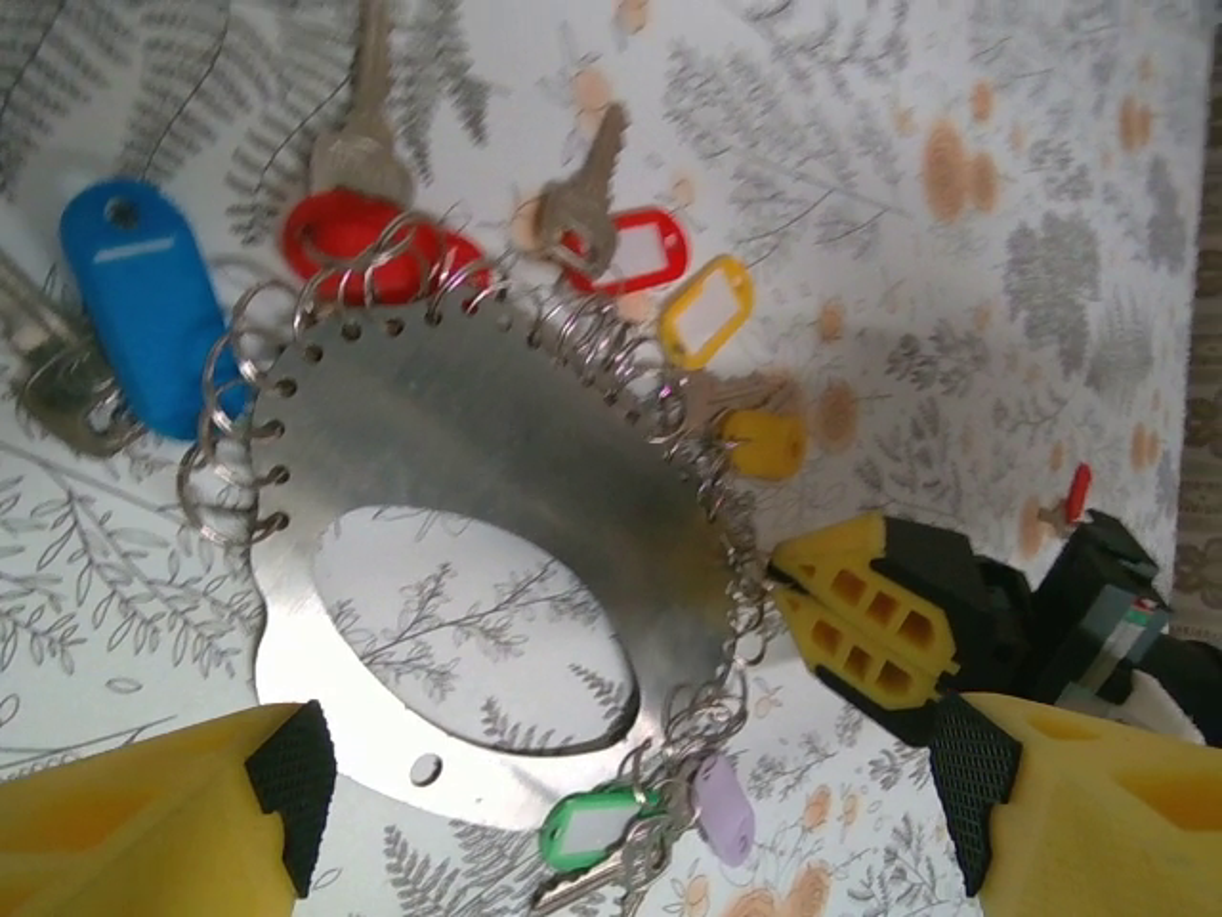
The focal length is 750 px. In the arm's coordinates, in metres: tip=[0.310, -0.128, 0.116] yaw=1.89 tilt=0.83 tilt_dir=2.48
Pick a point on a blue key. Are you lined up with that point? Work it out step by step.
Blue key: at (138, 266)
Where the gripper would land if lowered straight down: (333, 605)
Gap right in the image: about -0.037 m
Gap up in the image: about 0.069 m
Image right, in the arm's axes = (cos(yaw), sin(yaw)) = (cos(1.89), sin(1.89)) = (-0.314, 0.949)
Image up, in the arm's axes = (-sin(yaw), cos(yaw)) = (-0.949, -0.314)
Move = gap right * image right + gap up * image up = -0.037 * (-0.314, 0.949) + 0.069 * (-0.949, -0.314) = (-0.054, -0.057) m
New position = tip + move = (0.310, -0.128) + (-0.054, -0.057) = (0.256, -0.185) m
Length of the move = sqrt((-0.054)^2 + (-0.057)^2) = 0.079 m
Lined up (within 0.02 m)? 0.079 >= 0.02, so no
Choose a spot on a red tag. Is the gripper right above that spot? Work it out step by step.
Red tag: at (652, 253)
Where the gripper would land if lowered straight down: (333, 605)
Gap right in the image: about 0.097 m
Gap up in the image: about 0.092 m
Image right, in the arm's axes = (cos(yaw), sin(yaw)) = (cos(1.89), sin(1.89)) = (-0.314, 0.949)
Image up, in the arm's axes = (-sin(yaw), cos(yaw)) = (-0.949, -0.314)
Move = gap right * image right + gap up * image up = 0.097 * (-0.314, 0.949) + 0.092 * (-0.949, -0.314) = (-0.118, 0.063) m
New position = tip + move = (0.310, -0.128) + (-0.118, 0.063) = (0.192, -0.065) m
Length of the move = sqrt((-0.118)^2 + 0.063^2) = 0.134 m
Lined up (within 0.02 m)? 0.134 >= 0.02, so no
